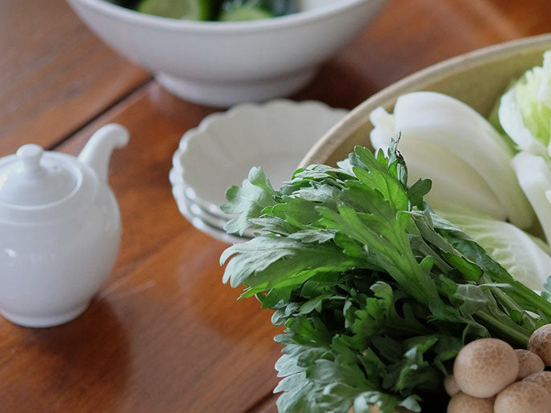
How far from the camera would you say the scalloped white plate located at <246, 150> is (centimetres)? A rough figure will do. Estimated at 75 cm.
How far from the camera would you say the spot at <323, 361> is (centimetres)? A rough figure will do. Estimated at 57 cm.
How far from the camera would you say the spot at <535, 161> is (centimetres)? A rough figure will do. Estimated at 70 cm.
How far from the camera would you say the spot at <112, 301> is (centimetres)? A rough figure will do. Estimated at 71 cm.
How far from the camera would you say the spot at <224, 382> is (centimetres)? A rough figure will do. Estimated at 68 cm.
